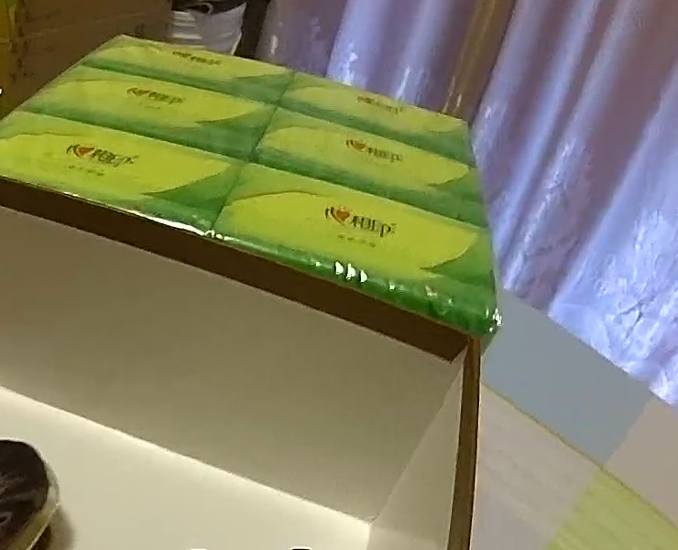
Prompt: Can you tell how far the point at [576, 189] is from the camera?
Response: 1.31 meters.

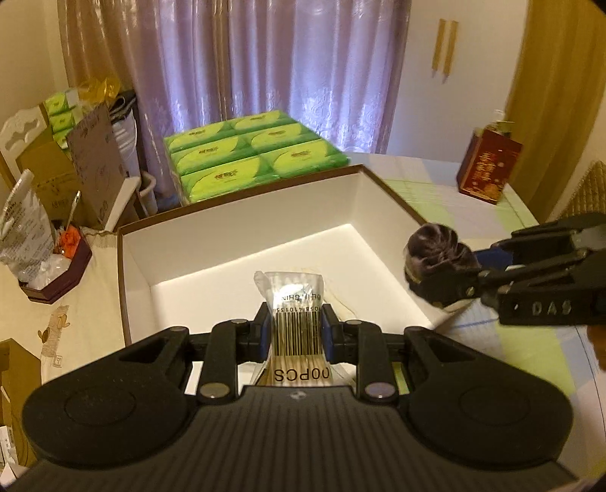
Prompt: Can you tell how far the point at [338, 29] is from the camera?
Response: 1.08 meters.

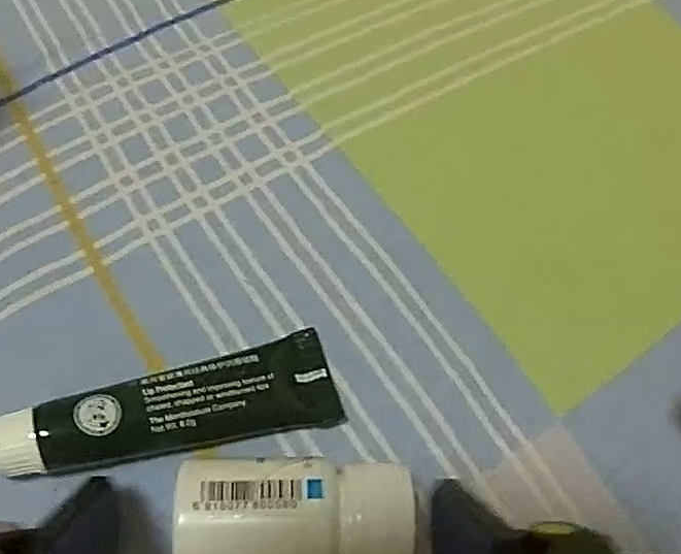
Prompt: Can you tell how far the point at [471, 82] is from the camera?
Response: 0.24 meters.

